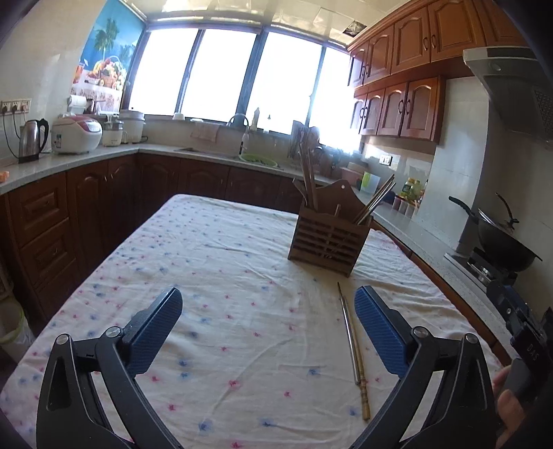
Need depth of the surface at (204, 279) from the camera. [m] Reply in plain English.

The surface at (204, 279) lies at roughly 0.317 meters from the camera.

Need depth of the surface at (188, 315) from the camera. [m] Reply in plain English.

The surface at (188, 315) lies at roughly 0.241 meters from the camera.

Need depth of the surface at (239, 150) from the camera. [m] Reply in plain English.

The surface at (239, 150) lies at roughly 1.818 meters from the camera.

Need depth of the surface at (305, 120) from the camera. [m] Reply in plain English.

The surface at (305, 120) lies at roughly 1.938 meters from the camera.

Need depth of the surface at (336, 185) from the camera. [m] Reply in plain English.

The surface at (336, 185) lies at roughly 0.435 meters from the camera.

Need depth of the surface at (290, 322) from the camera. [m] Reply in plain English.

The surface at (290, 322) lies at roughly 0.273 meters from the camera.

